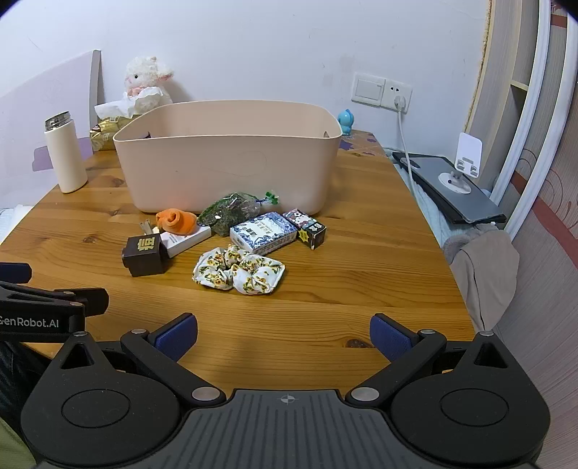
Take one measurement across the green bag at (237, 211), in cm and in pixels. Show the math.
True size ≈ 3.7 cm
Endpoints: (227, 195), (244, 221)
Size in the image = sqrt((244 - 227)^2 + (221 - 195)^2) = 31 px
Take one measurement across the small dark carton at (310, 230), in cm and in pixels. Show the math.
True size ≈ 5.5 cm
Endpoints: (293, 210), (322, 243)
Size in the image = sqrt((322 - 293)^2 + (243 - 210)^2) = 44 px
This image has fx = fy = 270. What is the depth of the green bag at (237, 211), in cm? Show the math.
Distance = focal length * true size / size in the image = 270 * 3.7 / 31 = 32.2 cm
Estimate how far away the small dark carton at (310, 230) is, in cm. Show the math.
Distance = focal length * true size / size in the image = 270 * 5.5 / 44 = 33.8 cm
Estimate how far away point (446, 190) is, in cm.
58.0
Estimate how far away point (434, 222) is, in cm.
54.4
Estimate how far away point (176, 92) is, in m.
0.66
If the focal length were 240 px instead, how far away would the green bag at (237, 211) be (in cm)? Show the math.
Distance = focal length * true size / size in the image = 240 * 3.7 / 31 = 28.6 cm
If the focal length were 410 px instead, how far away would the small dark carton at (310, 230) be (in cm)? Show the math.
Distance = focal length * true size / size in the image = 410 * 5.5 / 44 = 51.2 cm
